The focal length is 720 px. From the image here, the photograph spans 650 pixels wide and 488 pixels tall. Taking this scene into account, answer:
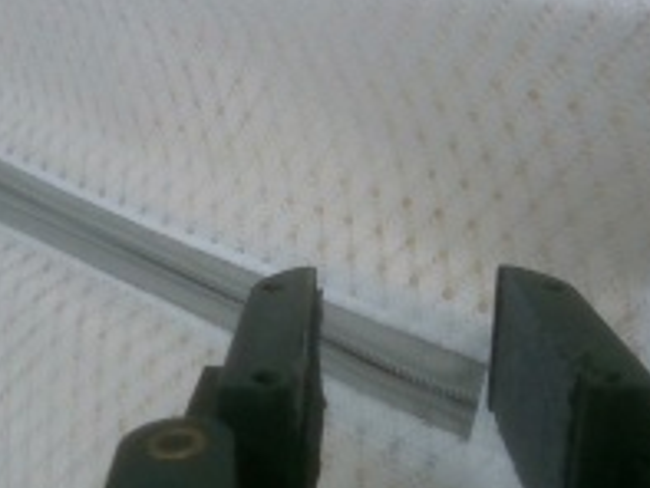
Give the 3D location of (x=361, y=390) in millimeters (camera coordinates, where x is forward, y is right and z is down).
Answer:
(141, 7, 29)

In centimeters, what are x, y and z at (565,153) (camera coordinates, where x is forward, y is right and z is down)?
(14.0, 4.7, -1.8)

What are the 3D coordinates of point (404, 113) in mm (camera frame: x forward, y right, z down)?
(165, 18, -30)

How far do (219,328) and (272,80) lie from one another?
0.061m

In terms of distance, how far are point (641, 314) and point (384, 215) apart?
0.061 meters

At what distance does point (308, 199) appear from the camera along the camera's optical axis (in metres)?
0.171

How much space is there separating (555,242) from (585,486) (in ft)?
0.232

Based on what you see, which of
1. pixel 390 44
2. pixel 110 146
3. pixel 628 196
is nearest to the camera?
pixel 628 196

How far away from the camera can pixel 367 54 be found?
169 millimetres

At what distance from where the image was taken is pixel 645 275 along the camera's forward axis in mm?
123

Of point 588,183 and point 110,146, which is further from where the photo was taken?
point 110,146

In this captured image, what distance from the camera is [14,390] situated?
0.609 ft

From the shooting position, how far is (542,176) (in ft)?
0.465

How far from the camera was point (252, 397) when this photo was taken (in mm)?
73

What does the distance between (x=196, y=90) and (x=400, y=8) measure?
0.056m

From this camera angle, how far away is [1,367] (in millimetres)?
189

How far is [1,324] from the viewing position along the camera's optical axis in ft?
0.634

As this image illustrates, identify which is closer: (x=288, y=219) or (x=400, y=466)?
(x=400, y=466)

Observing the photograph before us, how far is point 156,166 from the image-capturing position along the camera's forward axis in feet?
0.634

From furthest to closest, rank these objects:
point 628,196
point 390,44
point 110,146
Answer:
point 110,146, point 390,44, point 628,196

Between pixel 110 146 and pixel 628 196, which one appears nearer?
pixel 628 196

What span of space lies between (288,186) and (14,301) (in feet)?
0.272
